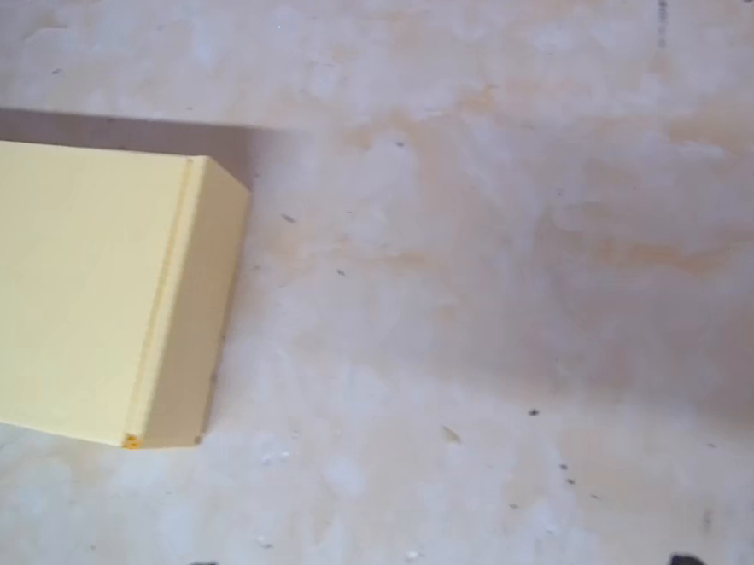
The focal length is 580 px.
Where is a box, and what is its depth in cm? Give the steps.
Position in the image: (20, 284)
Edges: (3, 423), (54, 145)
Span in the image = √((54 - 3)² + (423 - 145)²) = 283 px
Real span ≈ 10.1 cm
Distance from the camera = focal length · real span / span in the image = 580 · 10.1 / 283 = 20.7 cm
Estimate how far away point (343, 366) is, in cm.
23.6
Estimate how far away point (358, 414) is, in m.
0.231
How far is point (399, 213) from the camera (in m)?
0.246
